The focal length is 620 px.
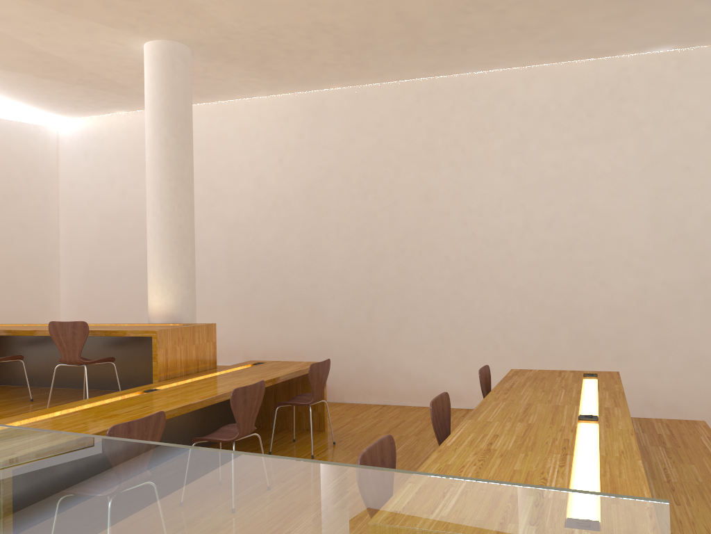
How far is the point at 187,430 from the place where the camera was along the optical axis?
475 cm

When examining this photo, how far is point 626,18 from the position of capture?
16.5ft

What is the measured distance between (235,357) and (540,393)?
439cm

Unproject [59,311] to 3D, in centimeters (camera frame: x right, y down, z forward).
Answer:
(-395, 59, 822)

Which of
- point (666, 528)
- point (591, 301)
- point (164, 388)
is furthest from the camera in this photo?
point (591, 301)

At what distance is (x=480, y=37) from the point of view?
545 centimetres

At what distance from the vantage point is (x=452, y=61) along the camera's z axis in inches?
237

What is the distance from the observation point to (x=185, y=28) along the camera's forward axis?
17.7 ft

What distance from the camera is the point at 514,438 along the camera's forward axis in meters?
2.62

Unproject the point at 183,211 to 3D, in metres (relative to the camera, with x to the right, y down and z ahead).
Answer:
(-1.56, -0.50, 5.60)

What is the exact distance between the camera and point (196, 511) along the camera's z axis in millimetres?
1940

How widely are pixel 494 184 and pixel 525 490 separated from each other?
4.97 meters

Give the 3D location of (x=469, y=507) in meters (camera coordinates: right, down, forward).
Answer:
(0.29, 0.61, 1.56)

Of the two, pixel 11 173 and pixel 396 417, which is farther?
pixel 11 173

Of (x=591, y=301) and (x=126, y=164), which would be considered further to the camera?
(x=126, y=164)

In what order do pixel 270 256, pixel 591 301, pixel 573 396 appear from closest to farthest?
pixel 573 396 → pixel 591 301 → pixel 270 256

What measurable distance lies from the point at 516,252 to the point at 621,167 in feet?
4.03

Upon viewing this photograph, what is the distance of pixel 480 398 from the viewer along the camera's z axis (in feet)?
20.3

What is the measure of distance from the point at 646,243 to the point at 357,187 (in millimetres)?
2935

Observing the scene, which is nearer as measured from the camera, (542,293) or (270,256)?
(542,293)

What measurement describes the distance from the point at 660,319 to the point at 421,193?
2571 mm

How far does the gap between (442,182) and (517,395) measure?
3.20 meters

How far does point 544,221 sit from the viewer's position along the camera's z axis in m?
6.00
